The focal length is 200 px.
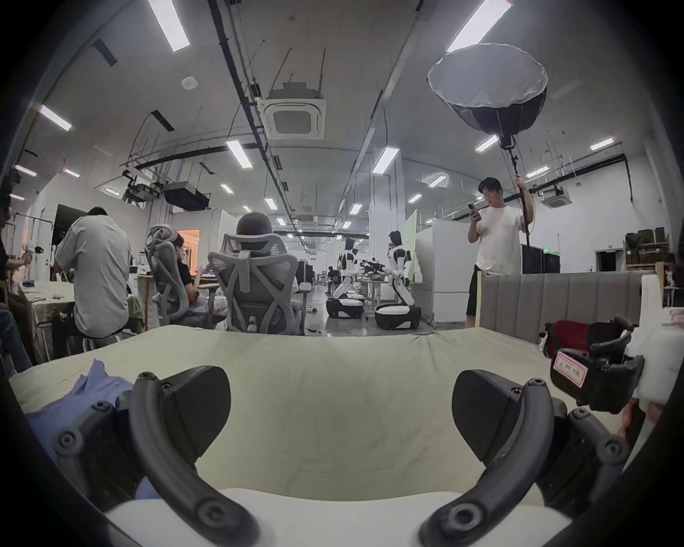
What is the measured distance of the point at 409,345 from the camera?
35.18 inches

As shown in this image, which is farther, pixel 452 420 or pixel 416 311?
pixel 416 311

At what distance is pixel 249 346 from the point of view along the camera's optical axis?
80.4 cm

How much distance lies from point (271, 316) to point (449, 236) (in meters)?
3.027

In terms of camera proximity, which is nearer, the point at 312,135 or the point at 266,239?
the point at 266,239

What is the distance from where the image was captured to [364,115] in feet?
13.748

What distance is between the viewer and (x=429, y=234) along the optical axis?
322.7cm

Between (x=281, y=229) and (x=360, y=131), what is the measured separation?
5.022m

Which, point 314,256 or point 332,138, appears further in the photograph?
point 314,256

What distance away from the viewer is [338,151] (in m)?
5.959

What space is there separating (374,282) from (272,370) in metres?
3.437

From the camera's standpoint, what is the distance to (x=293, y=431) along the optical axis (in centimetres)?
32.6

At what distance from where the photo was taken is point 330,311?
374.0 centimetres

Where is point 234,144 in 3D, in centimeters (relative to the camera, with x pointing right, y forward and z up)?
(-218.0, 317.0, 260.9)

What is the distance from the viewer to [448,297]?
3.045m

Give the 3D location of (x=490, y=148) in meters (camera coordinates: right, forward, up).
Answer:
(4.861, 4.658, 4.151)

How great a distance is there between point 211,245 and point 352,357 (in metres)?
6.920

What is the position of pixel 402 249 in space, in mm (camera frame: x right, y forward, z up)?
(900, 2968, 368)

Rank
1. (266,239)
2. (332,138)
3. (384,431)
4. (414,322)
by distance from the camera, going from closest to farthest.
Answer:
(384,431) → (266,239) → (414,322) → (332,138)

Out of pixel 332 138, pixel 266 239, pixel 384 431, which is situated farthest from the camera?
pixel 332 138

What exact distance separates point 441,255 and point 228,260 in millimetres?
3055

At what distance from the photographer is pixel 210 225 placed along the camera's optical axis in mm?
5891

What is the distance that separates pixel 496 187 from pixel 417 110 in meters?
4.307
